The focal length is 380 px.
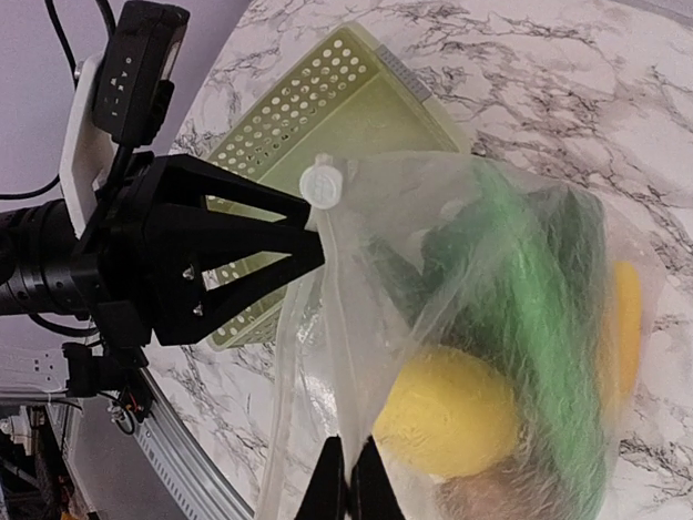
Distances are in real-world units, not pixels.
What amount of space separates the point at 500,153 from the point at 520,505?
284mm

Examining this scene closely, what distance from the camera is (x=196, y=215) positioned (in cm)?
14.4

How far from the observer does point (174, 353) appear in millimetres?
516

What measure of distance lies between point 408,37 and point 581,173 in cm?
24.8

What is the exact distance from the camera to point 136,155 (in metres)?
0.174

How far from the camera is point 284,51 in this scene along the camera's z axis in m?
0.493

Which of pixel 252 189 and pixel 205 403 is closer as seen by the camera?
pixel 252 189

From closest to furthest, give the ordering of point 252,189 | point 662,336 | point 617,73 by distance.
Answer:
point 252,189, point 662,336, point 617,73

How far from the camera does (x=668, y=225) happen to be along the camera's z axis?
229 millimetres

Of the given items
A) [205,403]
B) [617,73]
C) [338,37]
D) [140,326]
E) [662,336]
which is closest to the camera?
[140,326]

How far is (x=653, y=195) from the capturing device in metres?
0.238

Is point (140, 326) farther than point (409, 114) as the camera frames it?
No

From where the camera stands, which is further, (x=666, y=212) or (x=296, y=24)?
(x=296, y=24)

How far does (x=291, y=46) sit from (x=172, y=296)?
46.8cm

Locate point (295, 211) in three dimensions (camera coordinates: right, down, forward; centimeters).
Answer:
(-2.6, -2.5, 19.2)

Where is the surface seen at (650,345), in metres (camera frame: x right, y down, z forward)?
(0.234, 0.066, 0.225)

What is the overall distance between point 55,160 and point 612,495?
871 millimetres

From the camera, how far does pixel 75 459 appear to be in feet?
2.354

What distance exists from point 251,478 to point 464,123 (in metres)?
0.461

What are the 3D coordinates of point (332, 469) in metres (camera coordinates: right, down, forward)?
(-0.003, 0.046, 0.075)

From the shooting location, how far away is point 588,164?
0.889 ft

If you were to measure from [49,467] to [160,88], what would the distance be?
2.162m

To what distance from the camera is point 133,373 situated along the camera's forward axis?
1.854 feet
